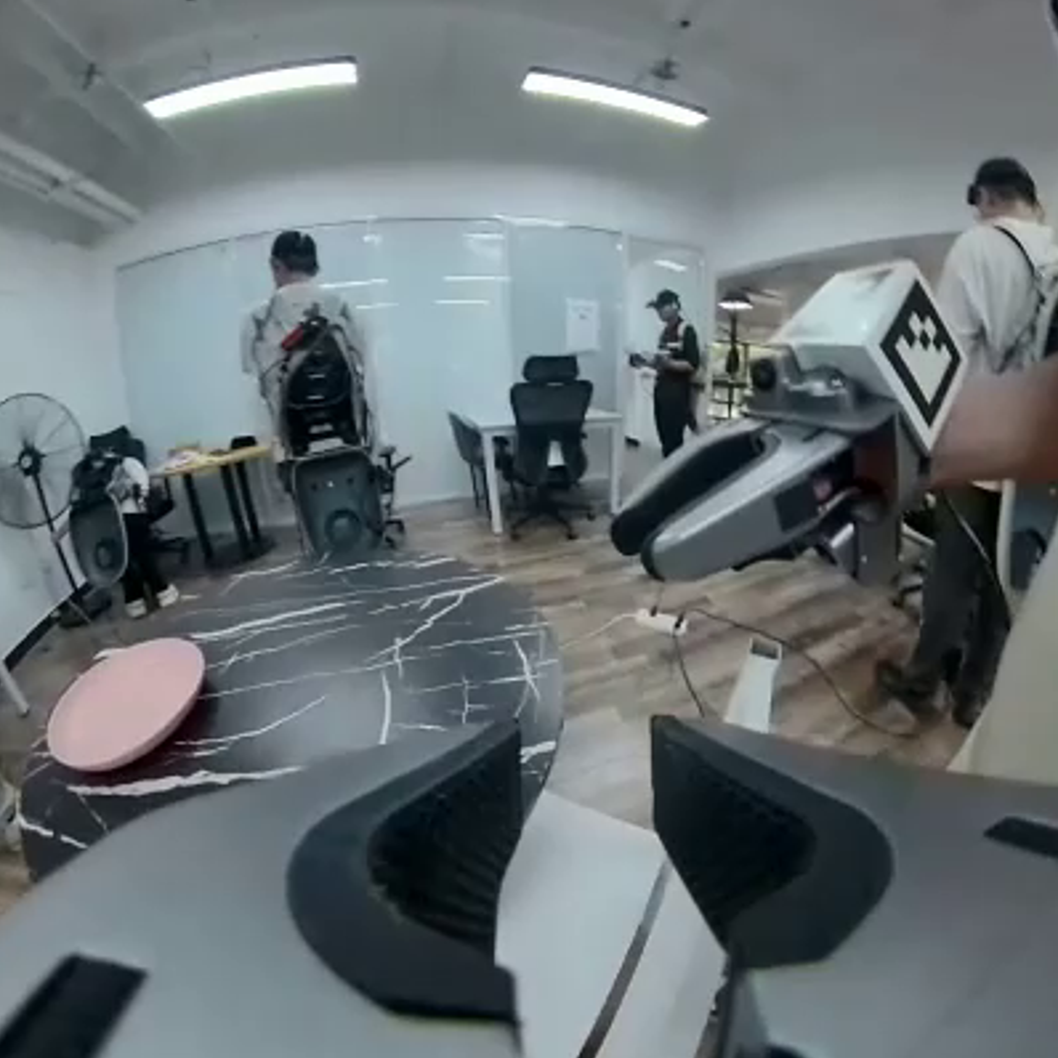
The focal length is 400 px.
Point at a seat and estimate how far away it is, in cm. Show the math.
Position in the image: (546, 410)
Opposite edges: (514, 459), (586, 459)
Apparent size = 586 - 514 = 72 px
Actual size: about 44.8 cm
Depth = focal length * actual size / apparent size = 400 * 44.8 / 72 = 248.9 cm
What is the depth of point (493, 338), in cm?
304.7
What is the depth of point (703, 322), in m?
3.67
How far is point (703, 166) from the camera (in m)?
2.98
